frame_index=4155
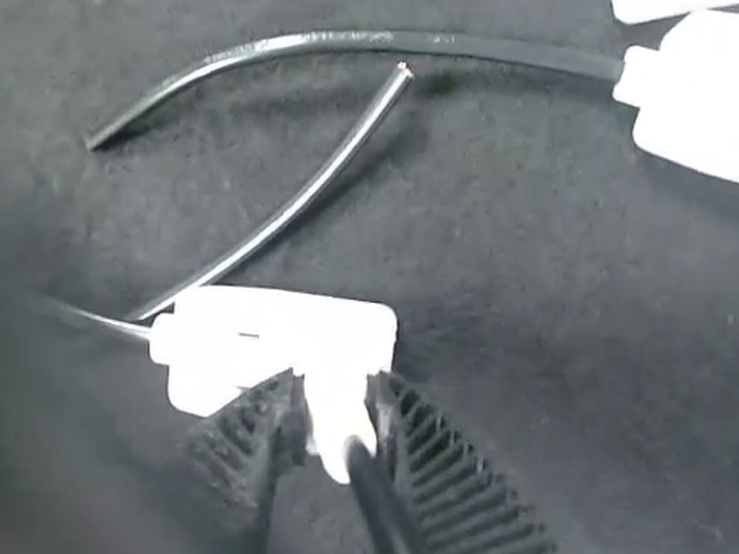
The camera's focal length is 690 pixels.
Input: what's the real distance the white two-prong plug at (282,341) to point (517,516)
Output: About 2.7 inches.
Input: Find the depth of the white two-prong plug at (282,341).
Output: About 5.7 inches.
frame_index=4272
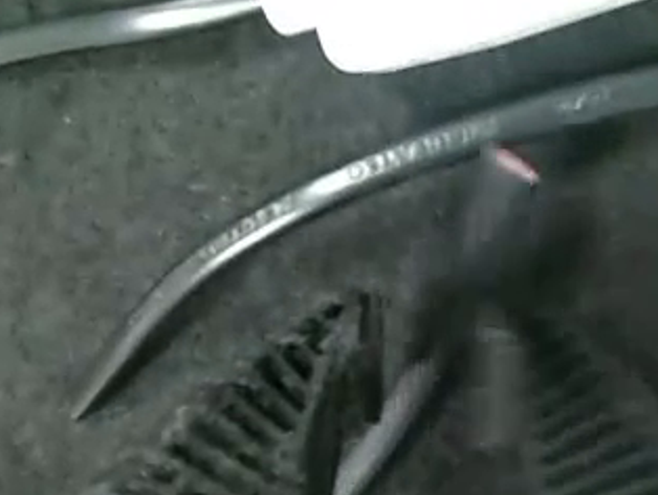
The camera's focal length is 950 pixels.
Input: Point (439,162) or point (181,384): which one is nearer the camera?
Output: Point (439,162).
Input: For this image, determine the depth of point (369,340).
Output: About 4.8 inches.
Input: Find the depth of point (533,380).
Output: About 4.4 inches.
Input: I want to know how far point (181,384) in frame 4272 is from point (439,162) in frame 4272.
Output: About 2.0 inches.
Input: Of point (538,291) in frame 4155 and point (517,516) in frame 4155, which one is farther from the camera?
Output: Point (538,291) in frame 4155.
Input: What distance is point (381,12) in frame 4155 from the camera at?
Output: About 6.3 inches.
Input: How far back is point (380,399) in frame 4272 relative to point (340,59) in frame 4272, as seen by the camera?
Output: About 0.8 inches.
